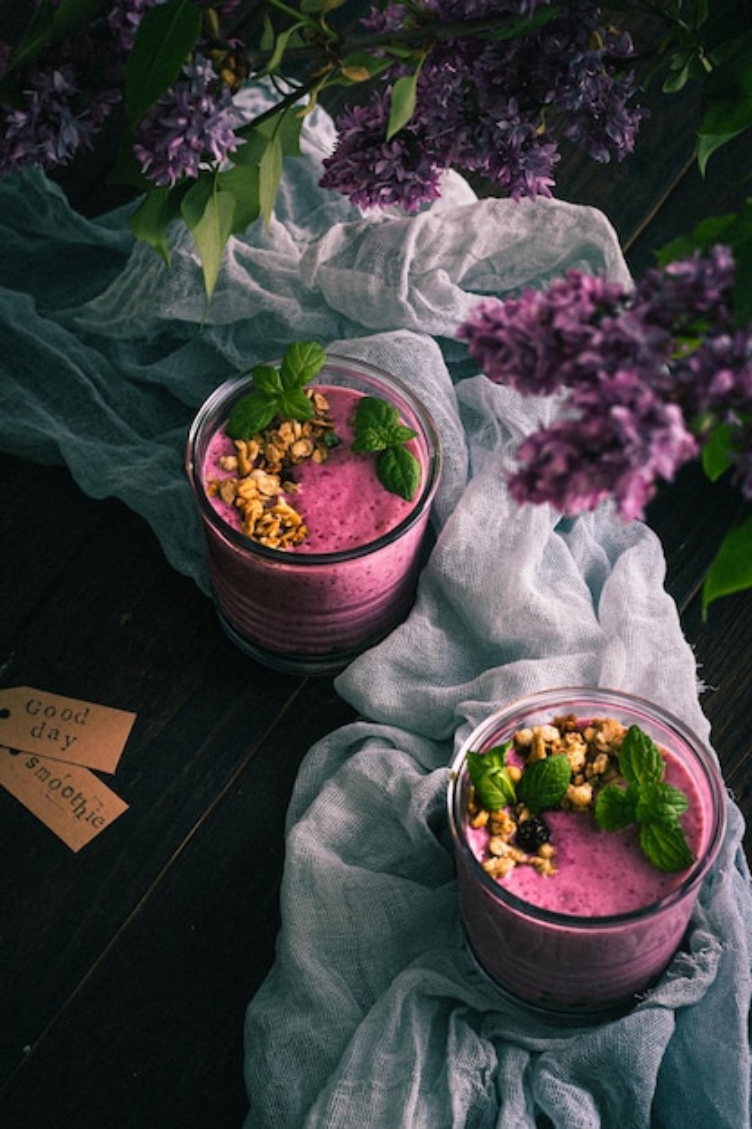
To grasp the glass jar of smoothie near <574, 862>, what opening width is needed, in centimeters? Probably around 8.1 cm.
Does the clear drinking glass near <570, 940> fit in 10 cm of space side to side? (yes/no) Yes
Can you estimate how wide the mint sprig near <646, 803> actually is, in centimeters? Just about 2.8 cm.
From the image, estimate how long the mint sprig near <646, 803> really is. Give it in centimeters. Probably 4.4 cm.
